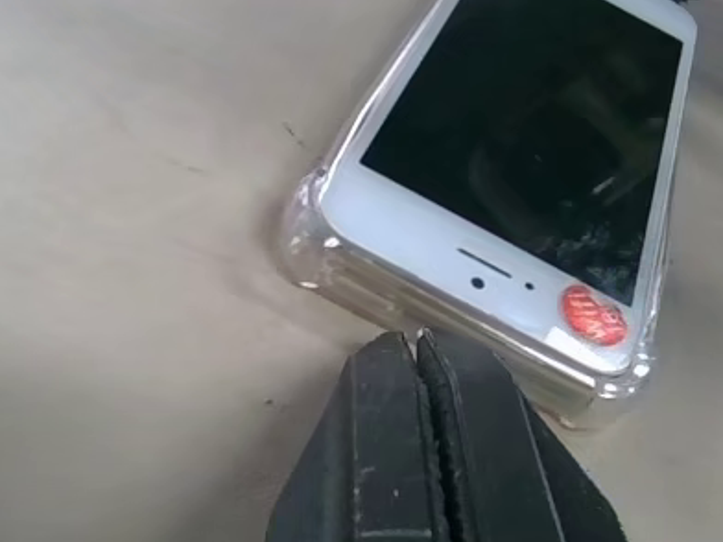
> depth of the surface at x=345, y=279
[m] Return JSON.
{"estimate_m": 0.108}
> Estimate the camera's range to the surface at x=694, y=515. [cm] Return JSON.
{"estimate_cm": 10.6}
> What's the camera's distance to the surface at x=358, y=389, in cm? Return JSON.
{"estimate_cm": 9.0}
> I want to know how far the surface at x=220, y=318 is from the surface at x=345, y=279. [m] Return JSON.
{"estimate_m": 0.019}
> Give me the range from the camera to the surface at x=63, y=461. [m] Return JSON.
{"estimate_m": 0.081}
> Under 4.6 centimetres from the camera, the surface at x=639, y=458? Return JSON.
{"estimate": false}
